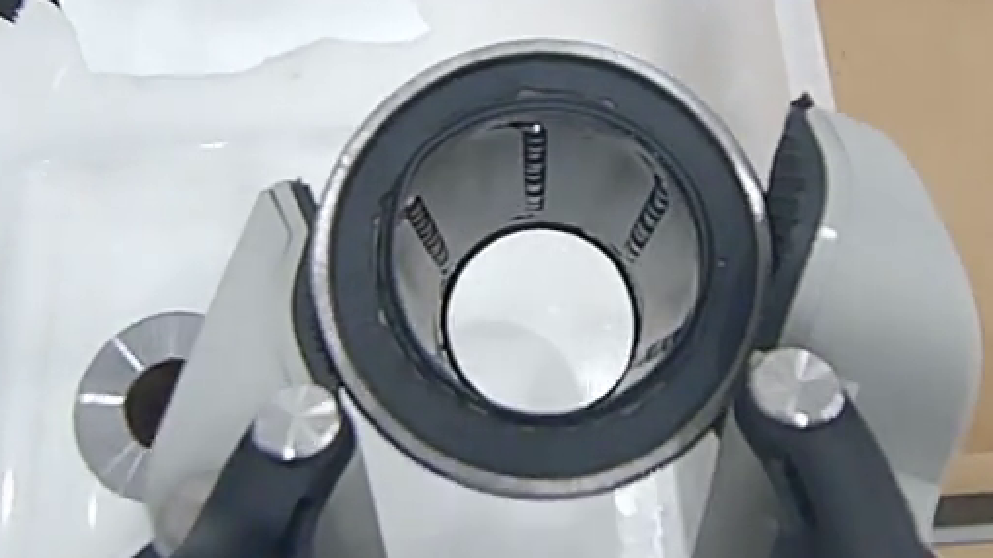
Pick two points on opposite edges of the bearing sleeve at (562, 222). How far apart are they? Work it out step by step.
True size: about 5.0 cm
Endpoints: (442, 474), (635, 69)
Size in the image = sqrt((635 - 442)^2 + (474 - 69)^2) = 449 px
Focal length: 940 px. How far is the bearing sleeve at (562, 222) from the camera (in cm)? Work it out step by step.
Depth = focal length * true size / size in the image = 940 * 5.0 / 449 = 10.5 cm
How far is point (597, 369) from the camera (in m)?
0.243
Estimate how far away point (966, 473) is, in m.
0.174
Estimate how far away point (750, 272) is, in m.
0.105
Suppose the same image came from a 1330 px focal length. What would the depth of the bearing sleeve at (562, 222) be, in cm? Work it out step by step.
Depth = focal length * true size / size in the image = 1330 * 5.0 / 449 = 14.8 cm
